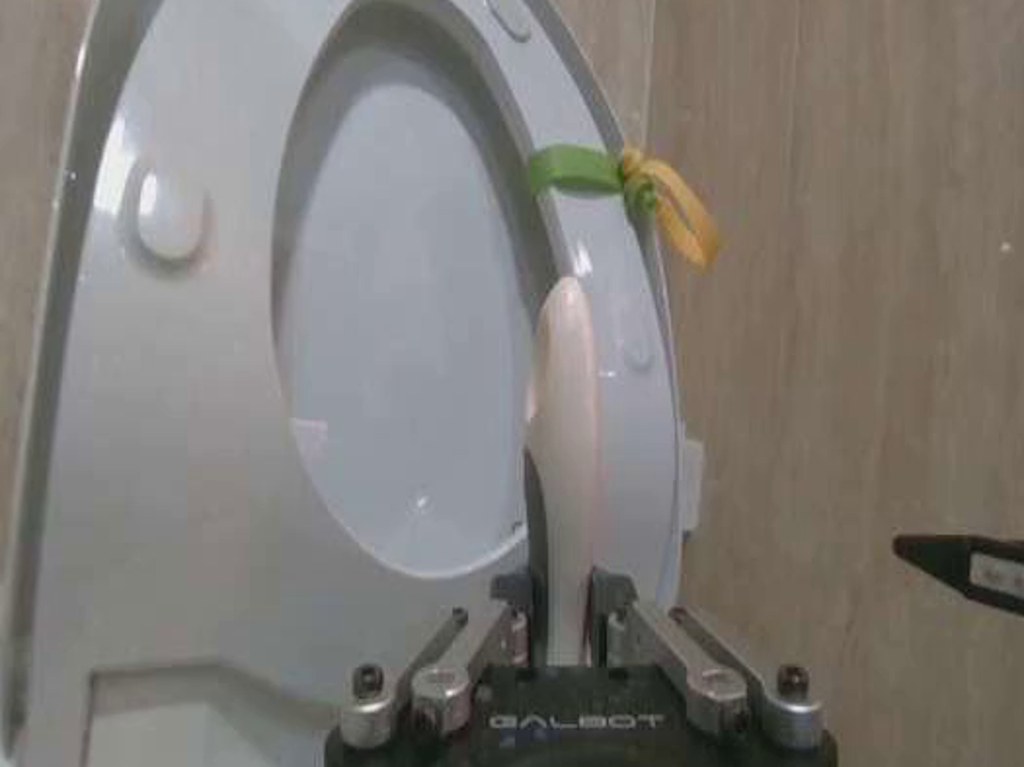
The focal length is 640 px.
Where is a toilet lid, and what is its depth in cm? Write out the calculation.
Pixel: (307, 250)
Edge pixels: (39, 354), (668, 354)
Apparent size = 668 - 39 = 629 px
Actual size ≈ 37.5 cm
Distance from the camera = focal length × actual size / apparent size = 640 × 37.5 / 629 = 38.2 cm
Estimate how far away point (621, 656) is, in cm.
16.7
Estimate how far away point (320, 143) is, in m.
0.424
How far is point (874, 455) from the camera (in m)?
0.660
